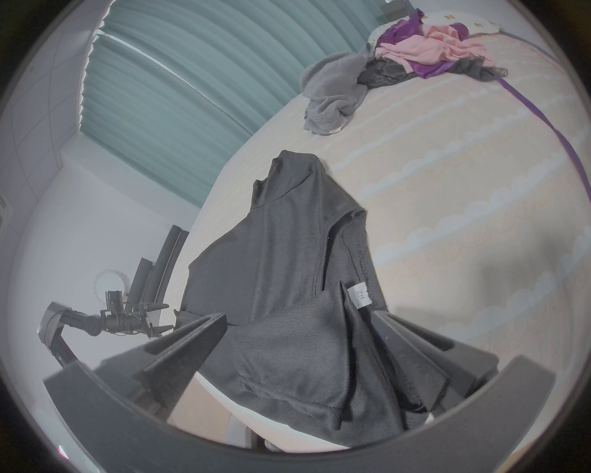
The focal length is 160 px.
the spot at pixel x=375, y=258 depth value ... 132 mm
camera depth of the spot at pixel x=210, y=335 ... 72 mm
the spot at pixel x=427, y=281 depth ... 95 mm
